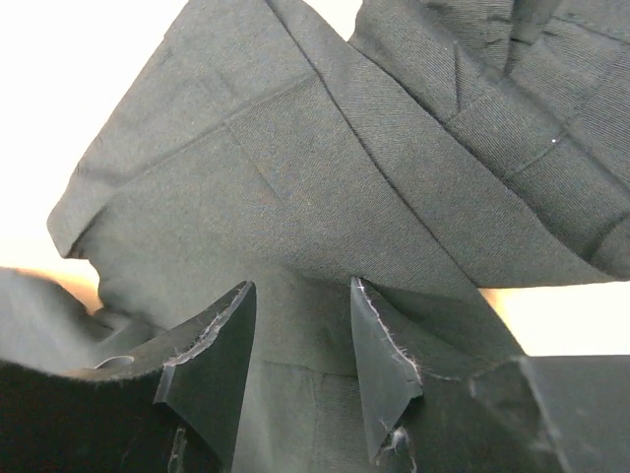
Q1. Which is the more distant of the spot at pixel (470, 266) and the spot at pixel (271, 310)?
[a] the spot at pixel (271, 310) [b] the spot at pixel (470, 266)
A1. a

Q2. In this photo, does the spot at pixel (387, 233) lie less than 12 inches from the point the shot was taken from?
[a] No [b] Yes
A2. b

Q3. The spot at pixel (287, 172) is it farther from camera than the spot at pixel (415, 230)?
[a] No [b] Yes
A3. b

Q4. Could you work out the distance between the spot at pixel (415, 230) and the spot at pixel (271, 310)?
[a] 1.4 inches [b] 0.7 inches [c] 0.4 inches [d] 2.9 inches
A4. d

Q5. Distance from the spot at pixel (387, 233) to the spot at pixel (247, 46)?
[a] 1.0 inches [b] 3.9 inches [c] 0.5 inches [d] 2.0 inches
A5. b

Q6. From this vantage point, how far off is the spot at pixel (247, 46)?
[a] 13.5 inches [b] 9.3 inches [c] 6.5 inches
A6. c

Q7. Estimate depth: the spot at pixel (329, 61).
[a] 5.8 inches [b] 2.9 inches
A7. a

